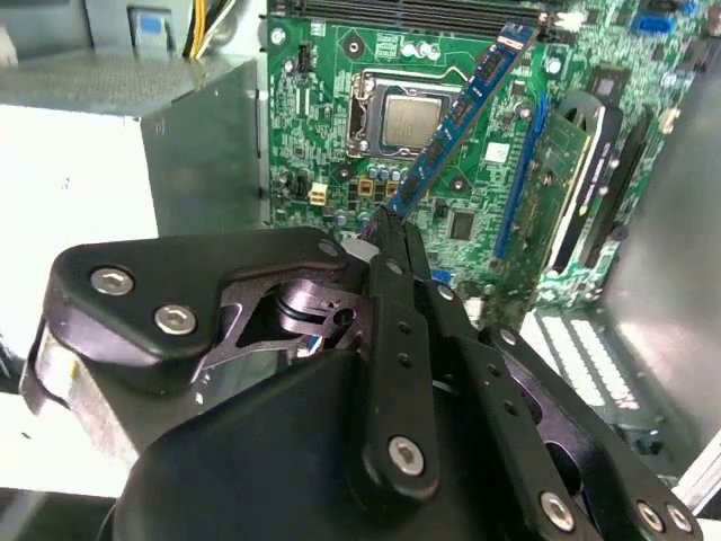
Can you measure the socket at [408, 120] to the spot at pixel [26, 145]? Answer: 191 mm
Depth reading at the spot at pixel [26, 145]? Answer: 144 mm
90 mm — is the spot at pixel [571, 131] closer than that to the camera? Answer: no
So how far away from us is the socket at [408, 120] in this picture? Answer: 267 mm
